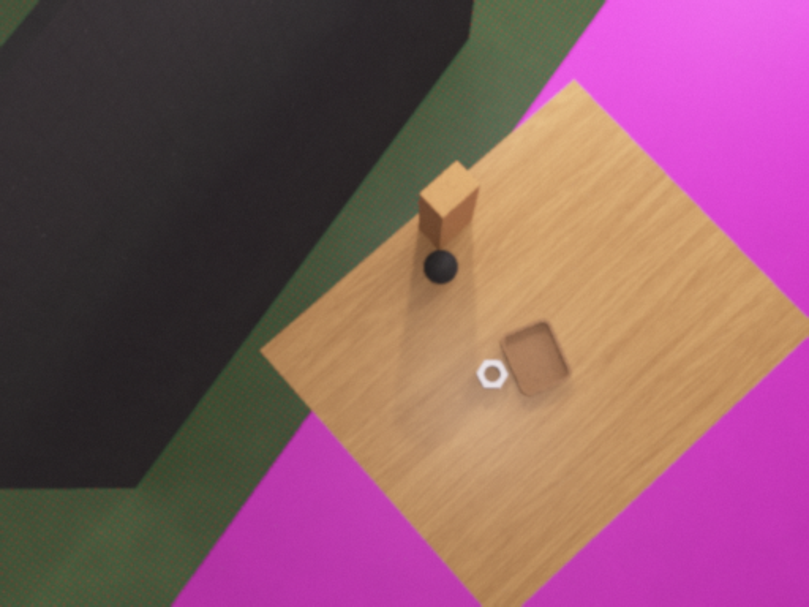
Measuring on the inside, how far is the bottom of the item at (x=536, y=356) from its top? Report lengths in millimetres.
around 8 mm

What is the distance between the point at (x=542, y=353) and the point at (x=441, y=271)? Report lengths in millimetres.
around 159 mm

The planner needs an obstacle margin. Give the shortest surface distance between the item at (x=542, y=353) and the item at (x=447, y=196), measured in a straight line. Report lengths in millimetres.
around 132 mm

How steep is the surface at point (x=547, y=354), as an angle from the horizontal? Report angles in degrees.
around 1°

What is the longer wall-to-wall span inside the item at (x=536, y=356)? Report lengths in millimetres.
around 72 mm

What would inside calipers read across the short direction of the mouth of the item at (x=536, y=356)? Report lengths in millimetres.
around 57 mm

